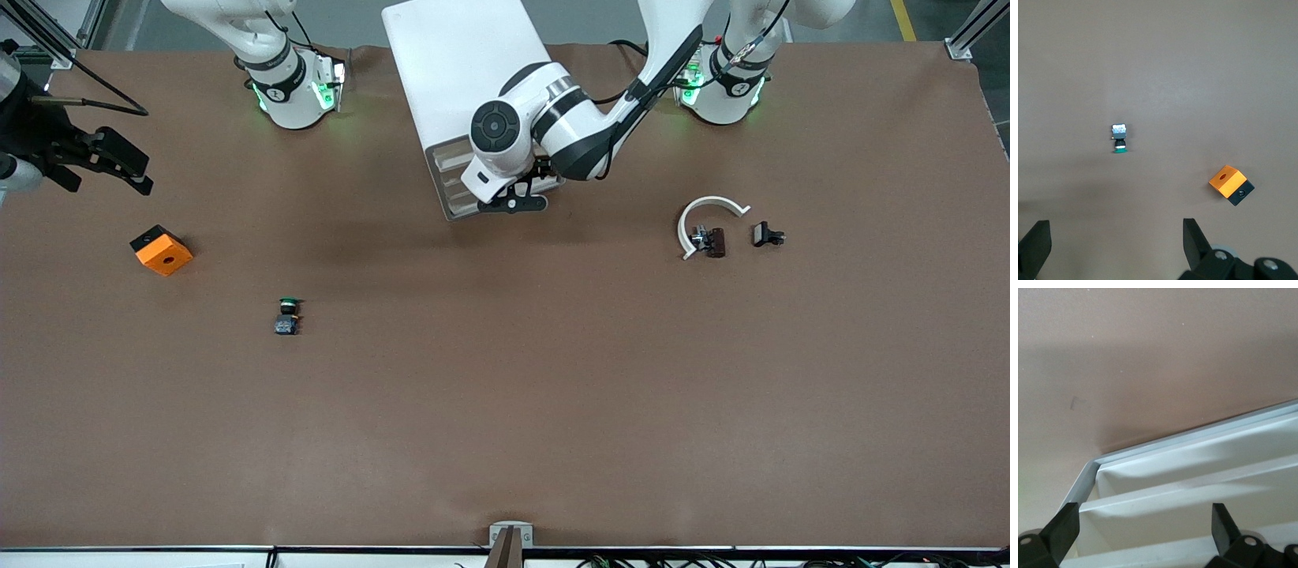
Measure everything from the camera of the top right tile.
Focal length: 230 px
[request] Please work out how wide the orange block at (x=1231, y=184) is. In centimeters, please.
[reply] 9.5
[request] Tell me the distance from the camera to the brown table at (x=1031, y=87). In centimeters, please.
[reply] 61.9
